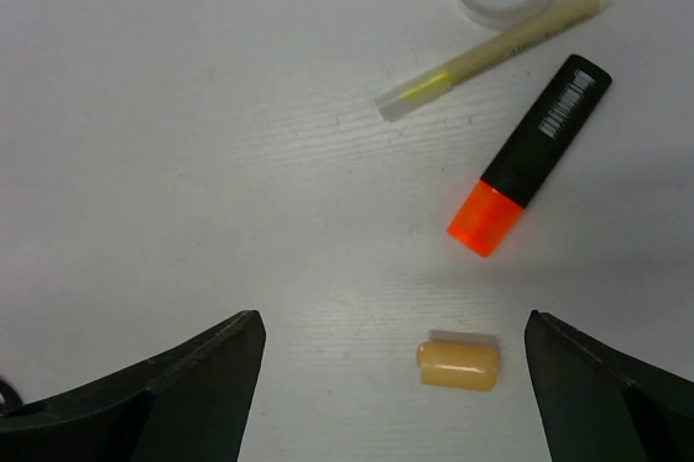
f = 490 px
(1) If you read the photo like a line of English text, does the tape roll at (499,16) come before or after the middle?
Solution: After
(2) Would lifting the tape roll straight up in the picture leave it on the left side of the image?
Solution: No
